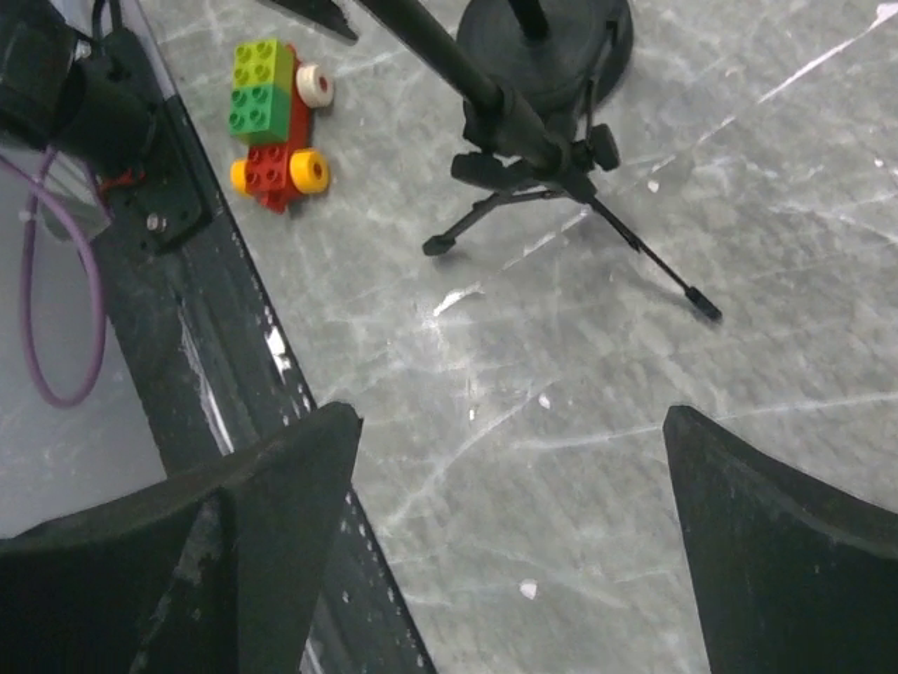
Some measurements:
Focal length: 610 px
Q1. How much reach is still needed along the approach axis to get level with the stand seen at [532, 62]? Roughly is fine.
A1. 29cm.

